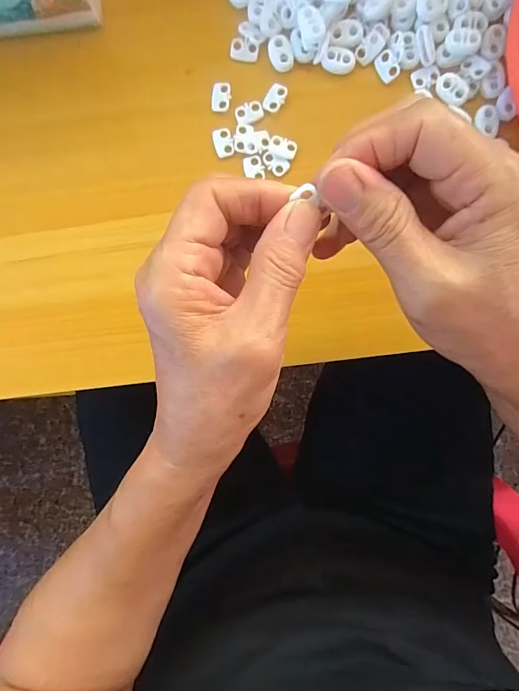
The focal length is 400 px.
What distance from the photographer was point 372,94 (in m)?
0.268

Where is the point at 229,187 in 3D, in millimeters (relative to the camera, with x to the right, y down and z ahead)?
(-12, -63, 160)

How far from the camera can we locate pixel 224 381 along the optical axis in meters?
0.157

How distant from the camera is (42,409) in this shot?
2.755ft

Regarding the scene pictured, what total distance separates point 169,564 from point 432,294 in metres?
0.209

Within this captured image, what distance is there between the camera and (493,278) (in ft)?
0.480

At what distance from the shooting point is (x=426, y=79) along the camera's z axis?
0.265 m

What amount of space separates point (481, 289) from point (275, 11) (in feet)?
0.776

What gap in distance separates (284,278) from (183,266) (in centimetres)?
4.0

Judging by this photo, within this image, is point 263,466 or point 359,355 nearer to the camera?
point 359,355

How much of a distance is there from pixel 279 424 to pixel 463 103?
648mm

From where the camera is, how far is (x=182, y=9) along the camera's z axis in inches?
10.56

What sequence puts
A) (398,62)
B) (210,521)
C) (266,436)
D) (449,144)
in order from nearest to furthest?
(449,144)
(398,62)
(210,521)
(266,436)

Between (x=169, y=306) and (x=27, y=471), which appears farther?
(x=27, y=471)

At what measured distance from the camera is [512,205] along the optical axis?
0.141 m

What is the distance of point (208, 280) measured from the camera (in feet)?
0.530

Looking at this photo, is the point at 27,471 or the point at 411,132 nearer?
the point at 411,132

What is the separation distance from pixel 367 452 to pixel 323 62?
0.334 m

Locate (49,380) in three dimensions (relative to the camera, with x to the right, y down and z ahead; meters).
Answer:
(-0.158, 0.027, 0.300)

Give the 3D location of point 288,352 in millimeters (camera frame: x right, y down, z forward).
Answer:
(21, 5, 278)

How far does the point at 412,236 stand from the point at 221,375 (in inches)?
3.60

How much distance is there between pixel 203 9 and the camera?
0.268 m

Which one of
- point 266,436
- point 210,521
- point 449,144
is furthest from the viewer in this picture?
point 266,436
